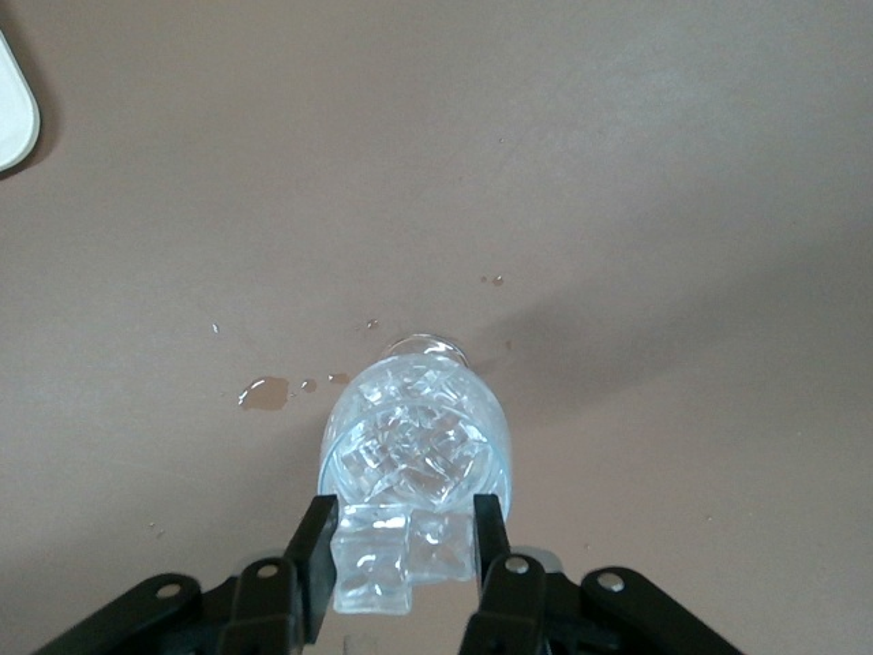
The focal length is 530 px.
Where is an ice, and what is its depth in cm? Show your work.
Position in the image: (441, 538)
Opposite edges: (440, 513), (440, 581)
Size in the image = 581 - 513 = 68 px
True size ~ 2.1 cm
Depth = focal length * true size / size in the image = 530 * 2.1 / 68 = 16.4 cm
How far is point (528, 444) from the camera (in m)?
0.374
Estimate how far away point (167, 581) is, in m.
0.108
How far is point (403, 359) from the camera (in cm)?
21.4
